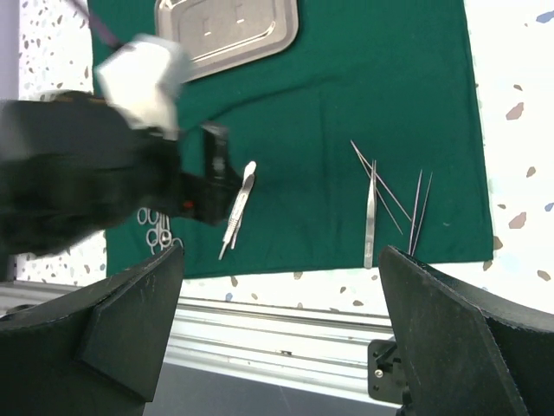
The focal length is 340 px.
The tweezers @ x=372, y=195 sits 11.4 in from the gripper's fingertips.
